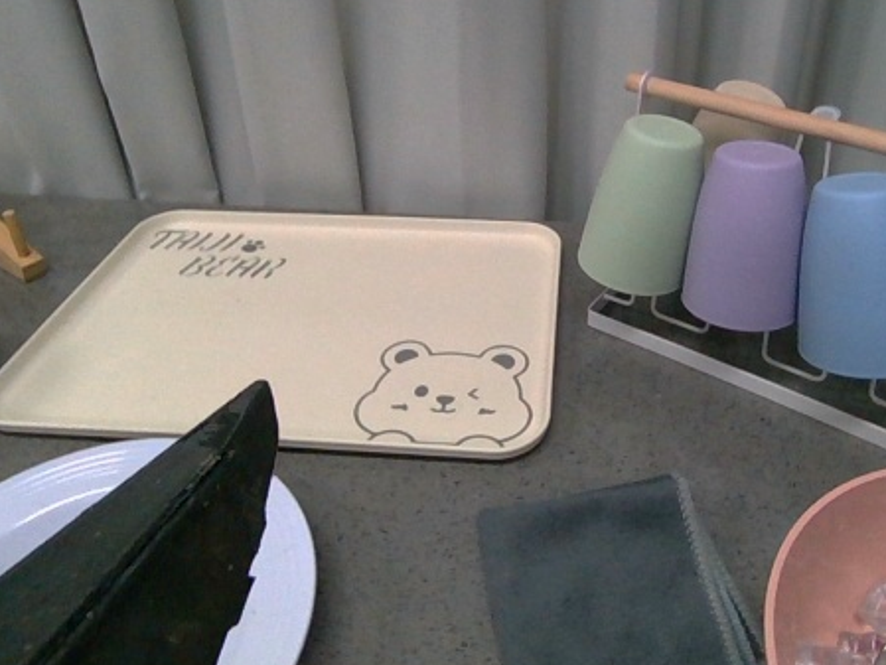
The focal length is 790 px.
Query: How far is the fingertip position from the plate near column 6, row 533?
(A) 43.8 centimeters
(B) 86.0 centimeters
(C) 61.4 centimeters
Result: A
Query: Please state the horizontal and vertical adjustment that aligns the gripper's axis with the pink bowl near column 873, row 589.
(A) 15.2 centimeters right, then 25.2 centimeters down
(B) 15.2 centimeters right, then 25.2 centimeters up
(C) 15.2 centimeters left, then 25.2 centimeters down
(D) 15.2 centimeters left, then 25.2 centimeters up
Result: A
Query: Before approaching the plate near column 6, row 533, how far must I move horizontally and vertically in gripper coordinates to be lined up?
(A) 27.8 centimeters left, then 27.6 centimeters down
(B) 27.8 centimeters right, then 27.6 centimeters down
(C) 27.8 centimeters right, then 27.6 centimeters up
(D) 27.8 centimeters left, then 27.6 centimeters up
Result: A
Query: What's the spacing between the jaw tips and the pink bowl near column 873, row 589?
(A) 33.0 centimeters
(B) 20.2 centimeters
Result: A
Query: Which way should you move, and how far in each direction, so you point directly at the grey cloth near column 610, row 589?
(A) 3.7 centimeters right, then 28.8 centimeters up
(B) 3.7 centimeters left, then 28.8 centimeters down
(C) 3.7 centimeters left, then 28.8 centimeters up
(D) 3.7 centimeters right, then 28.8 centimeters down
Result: D
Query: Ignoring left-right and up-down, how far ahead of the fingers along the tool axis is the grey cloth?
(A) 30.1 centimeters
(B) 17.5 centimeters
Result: B
